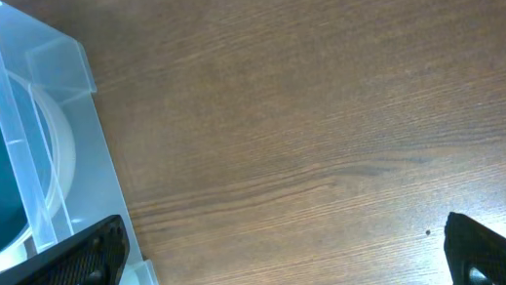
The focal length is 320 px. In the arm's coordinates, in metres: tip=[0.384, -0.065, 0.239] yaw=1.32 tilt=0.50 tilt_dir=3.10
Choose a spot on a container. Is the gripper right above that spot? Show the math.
Container: at (29, 60)
Where the gripper would land: (306, 163)
Gap right in the image ≈ -0.255 m
Gap up in the image ≈ 0.099 m
Image right, in the arm's axes = (cos(yaw), sin(yaw)) = (cos(1.32), sin(1.32)) = (0.248, 0.969)
Image up, in the arm's axes = (-sin(yaw), cos(yaw)) = (-0.969, 0.248)
Move = gap right × image right + gap up × image up = -0.255 × (0.248, 0.969) + 0.099 × (-0.969, 0.248) = (-0.159, -0.223) m
Goal = tip + move = (0.384, -0.065) + (-0.159, -0.223) = (0.225, -0.288) m
Distance to move = √((-0.159)² + (-0.223)²) = 0.274 m
Lined up (within 0.02 m)? 0.274 ≥ 0.02, so no
